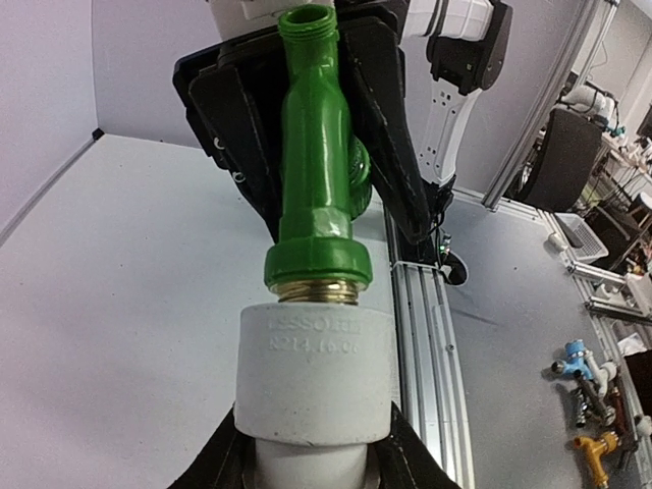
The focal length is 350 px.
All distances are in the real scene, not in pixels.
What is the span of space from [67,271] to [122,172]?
0.900 feet

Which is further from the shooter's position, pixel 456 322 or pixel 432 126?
pixel 456 322

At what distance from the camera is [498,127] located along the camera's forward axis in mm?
711

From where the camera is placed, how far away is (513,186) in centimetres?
127.4

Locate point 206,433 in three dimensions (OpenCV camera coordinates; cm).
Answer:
(-13.0, 22.9, 34.9)

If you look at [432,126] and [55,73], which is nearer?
[432,126]

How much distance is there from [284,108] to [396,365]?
0.454m

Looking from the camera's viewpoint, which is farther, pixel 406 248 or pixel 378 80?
pixel 406 248

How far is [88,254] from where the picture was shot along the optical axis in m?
0.484

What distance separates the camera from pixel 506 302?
60.3 cm

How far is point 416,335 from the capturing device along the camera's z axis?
507 millimetres

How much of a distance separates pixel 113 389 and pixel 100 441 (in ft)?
0.231

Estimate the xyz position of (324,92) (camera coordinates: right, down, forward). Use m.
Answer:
(0.002, -0.043, 0.097)

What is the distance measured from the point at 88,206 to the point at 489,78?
0.700m

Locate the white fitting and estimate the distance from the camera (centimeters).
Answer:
(313, 375), 6.3 centimeters

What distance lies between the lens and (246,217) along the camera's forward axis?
62.9cm

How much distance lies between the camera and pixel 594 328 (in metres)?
0.601

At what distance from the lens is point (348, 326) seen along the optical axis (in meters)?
0.068
